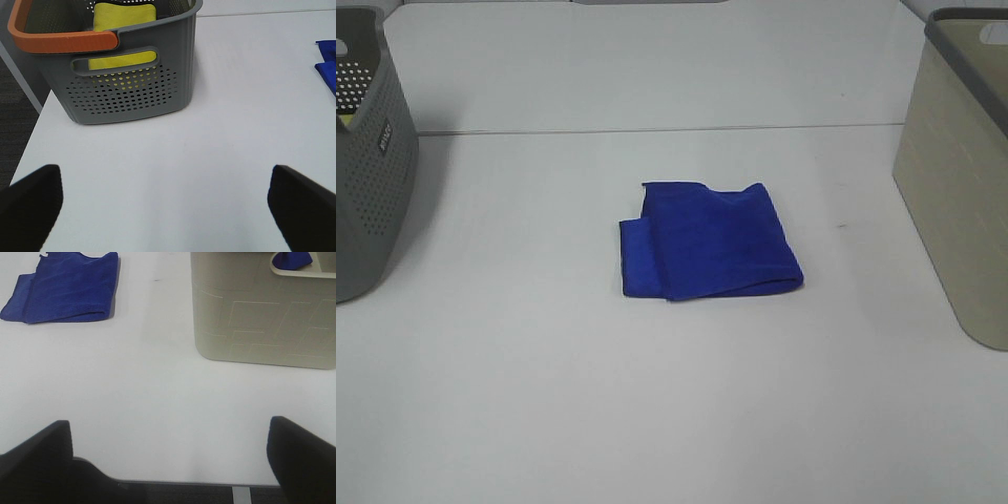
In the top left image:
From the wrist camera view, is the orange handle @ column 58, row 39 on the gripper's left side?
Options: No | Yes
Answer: Yes
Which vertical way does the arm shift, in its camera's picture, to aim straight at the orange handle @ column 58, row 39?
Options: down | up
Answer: up
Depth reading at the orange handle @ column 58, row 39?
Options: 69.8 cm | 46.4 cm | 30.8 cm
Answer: 30.8 cm
